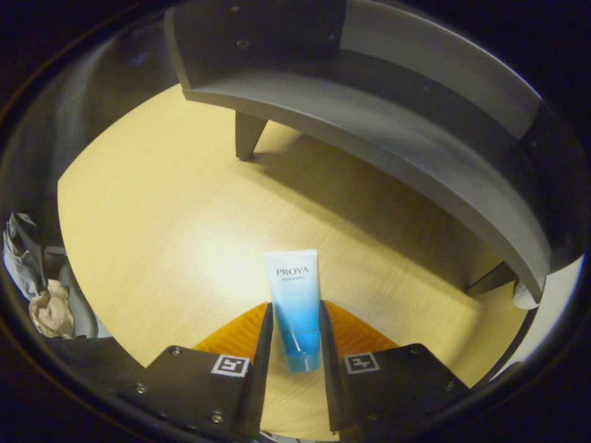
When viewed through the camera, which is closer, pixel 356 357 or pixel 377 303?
pixel 356 357

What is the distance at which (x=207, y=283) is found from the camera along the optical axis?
200 mm

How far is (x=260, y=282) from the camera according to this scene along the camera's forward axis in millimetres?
192

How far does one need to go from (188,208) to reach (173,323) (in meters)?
0.17

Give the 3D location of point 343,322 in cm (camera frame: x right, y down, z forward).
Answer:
(3.1, 7.3, 11.1)

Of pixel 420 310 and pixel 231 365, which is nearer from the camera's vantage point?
pixel 231 365

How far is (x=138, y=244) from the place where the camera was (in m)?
0.22

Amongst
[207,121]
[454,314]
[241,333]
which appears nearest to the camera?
[241,333]

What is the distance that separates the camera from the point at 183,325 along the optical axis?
181mm

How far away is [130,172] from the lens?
0.28 m

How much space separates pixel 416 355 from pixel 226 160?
29.9cm

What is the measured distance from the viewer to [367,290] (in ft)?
0.60

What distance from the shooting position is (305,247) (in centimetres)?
20.0

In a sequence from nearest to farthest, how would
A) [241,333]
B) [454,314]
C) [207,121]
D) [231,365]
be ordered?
[231,365] < [241,333] < [454,314] < [207,121]

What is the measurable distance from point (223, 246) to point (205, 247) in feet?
0.08

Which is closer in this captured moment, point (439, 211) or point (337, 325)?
point (337, 325)

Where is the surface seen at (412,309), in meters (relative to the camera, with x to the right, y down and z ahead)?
(0.125, 0.106, 0.170)

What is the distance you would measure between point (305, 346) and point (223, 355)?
0.10m

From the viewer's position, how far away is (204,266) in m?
0.21

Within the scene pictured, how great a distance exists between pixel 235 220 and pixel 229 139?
0.508 ft

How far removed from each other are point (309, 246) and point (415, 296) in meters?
0.13

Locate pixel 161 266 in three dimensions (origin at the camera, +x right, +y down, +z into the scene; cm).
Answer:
(-17.0, 6.3, 21.0)

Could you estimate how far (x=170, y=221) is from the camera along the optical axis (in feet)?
0.77
